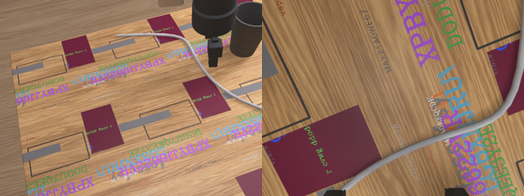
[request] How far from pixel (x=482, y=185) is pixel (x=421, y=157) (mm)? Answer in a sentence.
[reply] I'd say 67 millimetres.
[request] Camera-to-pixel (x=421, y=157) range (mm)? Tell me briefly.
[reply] 204 millimetres, roughly.
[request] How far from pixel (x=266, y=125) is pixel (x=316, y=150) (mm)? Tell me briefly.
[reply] Straight line: 50 millimetres.
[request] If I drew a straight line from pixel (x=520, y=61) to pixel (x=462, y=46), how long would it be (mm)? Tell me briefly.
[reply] About 51 millimetres.
